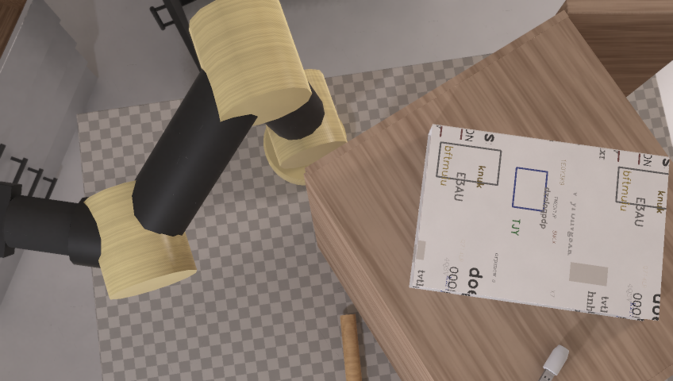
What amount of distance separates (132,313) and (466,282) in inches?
30.04

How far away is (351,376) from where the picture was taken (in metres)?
1.197

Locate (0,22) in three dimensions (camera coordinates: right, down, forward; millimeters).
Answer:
(-723, -361, 1653)

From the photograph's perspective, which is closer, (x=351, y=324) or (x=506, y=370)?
(x=506, y=370)

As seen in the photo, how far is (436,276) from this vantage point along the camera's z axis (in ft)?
2.044

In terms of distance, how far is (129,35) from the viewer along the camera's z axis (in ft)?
7.036

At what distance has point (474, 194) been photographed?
0.635 meters

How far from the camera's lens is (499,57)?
688 millimetres

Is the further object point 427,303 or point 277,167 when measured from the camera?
point 277,167

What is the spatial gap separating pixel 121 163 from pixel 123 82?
2.972ft

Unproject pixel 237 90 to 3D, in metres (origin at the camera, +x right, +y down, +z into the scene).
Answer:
(-0.101, -0.102, 0.784)

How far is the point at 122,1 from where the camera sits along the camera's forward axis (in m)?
2.162

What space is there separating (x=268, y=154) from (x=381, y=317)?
50.9cm

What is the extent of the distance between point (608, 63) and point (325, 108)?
40.6 cm

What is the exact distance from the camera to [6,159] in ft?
5.474

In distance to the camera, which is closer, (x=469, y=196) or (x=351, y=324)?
(x=469, y=196)

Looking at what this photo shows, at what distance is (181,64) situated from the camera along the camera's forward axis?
83.86 inches
